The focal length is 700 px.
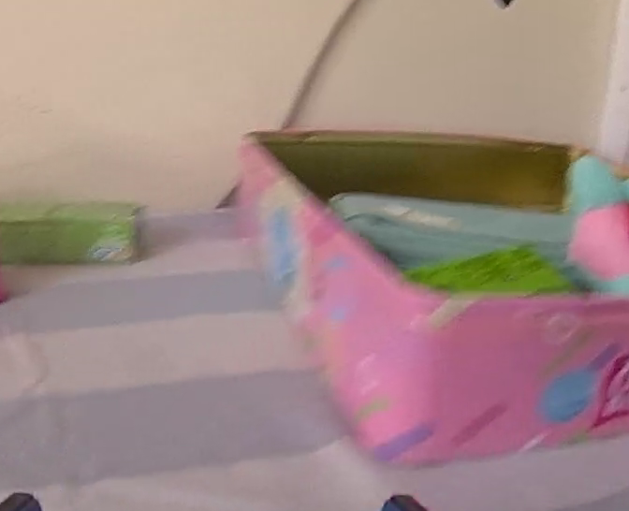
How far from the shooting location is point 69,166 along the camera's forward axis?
484 mm

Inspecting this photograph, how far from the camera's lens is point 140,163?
1.665 feet

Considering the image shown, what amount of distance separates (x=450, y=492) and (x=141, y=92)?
0.360 metres

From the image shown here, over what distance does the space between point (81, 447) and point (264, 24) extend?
360mm

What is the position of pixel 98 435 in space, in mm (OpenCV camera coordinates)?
(-84, 70, 259)

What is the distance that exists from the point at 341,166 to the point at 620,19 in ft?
1.194

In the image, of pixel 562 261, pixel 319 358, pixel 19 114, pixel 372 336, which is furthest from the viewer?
pixel 19 114

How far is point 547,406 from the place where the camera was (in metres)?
0.266

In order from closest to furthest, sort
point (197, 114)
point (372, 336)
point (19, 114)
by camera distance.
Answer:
point (372, 336)
point (19, 114)
point (197, 114)

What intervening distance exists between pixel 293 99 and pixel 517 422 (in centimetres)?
34.6

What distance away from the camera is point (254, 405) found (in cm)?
28.9

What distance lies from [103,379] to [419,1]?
412 mm

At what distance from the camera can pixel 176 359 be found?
12.57 inches

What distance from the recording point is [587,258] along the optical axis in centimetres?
35.0

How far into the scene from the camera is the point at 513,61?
2.017 feet

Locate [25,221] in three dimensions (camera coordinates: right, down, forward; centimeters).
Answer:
(-17.7, -2.4, 41.1)

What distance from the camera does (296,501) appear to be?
0.781ft

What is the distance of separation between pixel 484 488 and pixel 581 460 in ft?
0.169

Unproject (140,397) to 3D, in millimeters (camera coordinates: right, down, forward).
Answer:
(-73, 60, 287)

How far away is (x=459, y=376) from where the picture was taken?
24.8 centimetres

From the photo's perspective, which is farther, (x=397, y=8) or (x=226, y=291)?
(x=397, y=8)

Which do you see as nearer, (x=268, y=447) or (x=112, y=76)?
(x=268, y=447)

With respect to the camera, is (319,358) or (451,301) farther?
(319,358)
